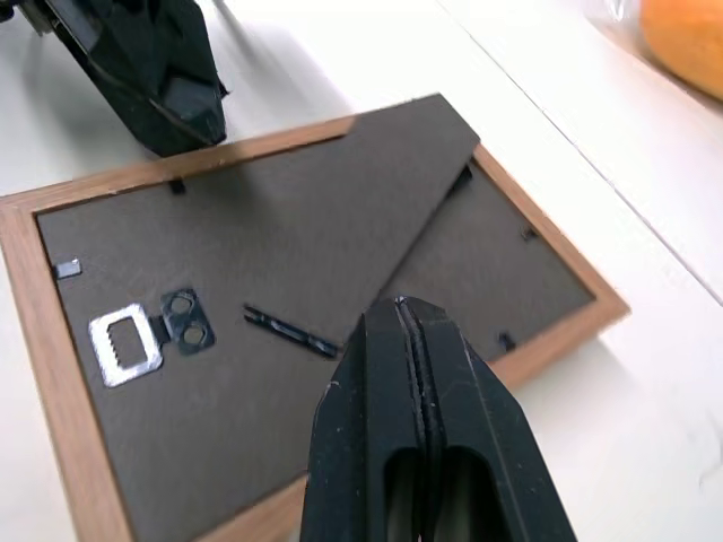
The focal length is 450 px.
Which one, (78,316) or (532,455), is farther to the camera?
(78,316)

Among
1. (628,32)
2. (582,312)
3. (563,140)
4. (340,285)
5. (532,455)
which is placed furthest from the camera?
(628,32)

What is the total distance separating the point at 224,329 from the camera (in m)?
0.118

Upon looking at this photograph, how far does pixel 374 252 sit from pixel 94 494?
107 mm

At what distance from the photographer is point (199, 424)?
0.103 metres

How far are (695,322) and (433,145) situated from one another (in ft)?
0.479

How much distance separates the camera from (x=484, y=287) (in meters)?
0.158

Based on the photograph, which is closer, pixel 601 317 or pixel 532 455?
pixel 532 455

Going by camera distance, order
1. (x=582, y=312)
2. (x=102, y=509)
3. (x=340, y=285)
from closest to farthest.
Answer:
1. (x=102, y=509)
2. (x=340, y=285)
3. (x=582, y=312)

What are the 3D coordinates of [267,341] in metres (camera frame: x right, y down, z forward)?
(-0.024, 0.019, 0.119)

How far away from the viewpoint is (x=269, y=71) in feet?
0.756

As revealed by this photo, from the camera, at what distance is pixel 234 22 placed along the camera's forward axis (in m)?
0.255

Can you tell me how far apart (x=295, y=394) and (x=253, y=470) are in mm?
20

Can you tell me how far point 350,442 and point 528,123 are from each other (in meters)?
0.261

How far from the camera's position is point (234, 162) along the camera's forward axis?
0.659 feet

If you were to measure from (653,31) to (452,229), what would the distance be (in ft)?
1.023

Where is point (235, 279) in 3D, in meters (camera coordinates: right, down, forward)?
(-0.040, 0.002, 0.146)

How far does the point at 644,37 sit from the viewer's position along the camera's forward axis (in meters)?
0.359

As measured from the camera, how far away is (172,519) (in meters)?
0.094

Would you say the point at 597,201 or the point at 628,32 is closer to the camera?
the point at 597,201

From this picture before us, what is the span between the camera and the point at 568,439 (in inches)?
6.29

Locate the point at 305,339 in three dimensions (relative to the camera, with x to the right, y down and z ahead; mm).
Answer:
(-13, 18, 118)

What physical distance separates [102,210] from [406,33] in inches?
9.32
